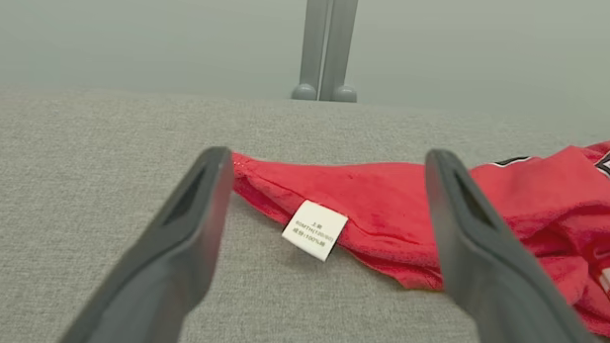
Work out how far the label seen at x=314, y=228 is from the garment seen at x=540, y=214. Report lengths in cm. 11.3 cm
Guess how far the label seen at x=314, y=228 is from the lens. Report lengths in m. 0.250 m
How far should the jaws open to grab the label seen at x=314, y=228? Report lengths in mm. 25 mm
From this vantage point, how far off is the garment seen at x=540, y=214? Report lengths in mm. 239 mm
